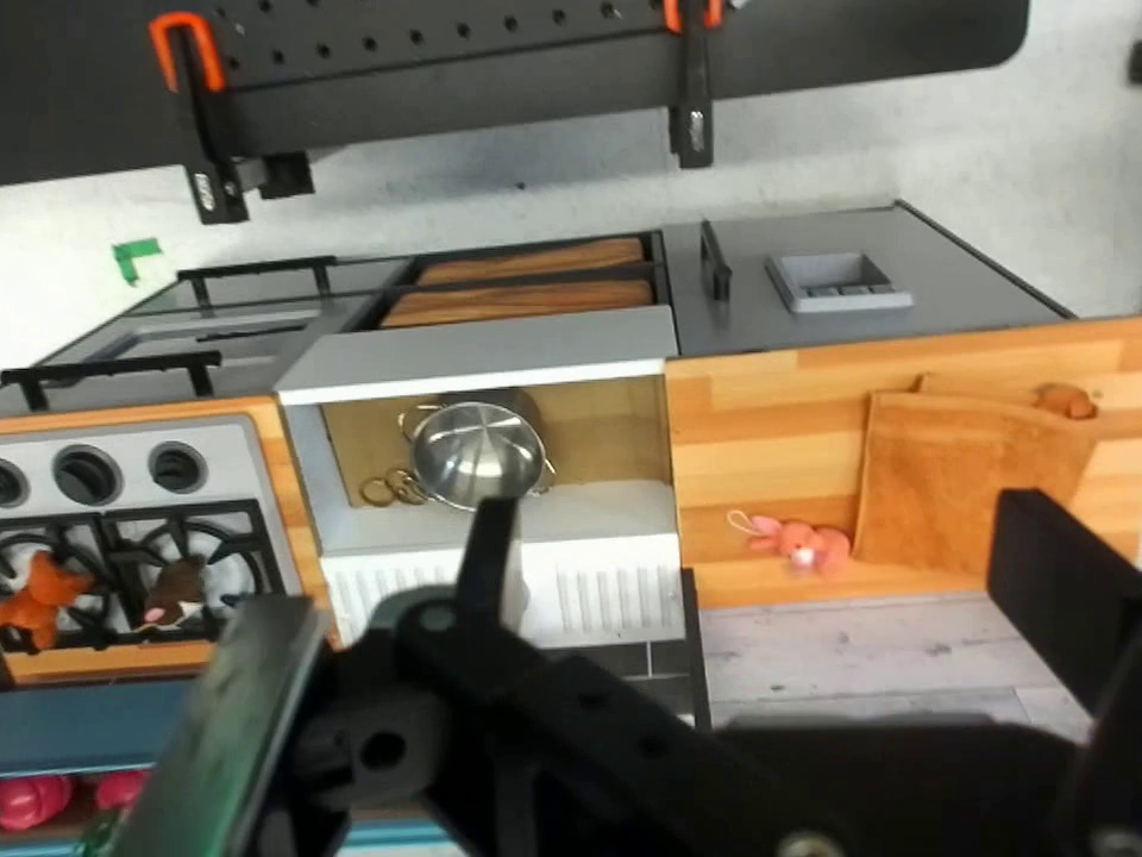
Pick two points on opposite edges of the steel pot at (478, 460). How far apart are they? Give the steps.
Real size ≈ 12.4 cm
Edge pixels: (409, 464), (541, 430)
Apparent size = √((541 − 409)² + (464 − 430)²) = 136 px
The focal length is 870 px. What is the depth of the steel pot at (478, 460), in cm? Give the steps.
Depth = focal length × real size ÷ apparent size = 870 × 12.4 ÷ 136 = 79.3 cm
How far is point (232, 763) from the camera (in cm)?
8.3
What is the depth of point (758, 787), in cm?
7.5
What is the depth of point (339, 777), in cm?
10.1
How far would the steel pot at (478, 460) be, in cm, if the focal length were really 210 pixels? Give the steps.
Depth = focal length × real size ÷ apparent size = 210 × 12.4 ÷ 136 = 19.1 cm
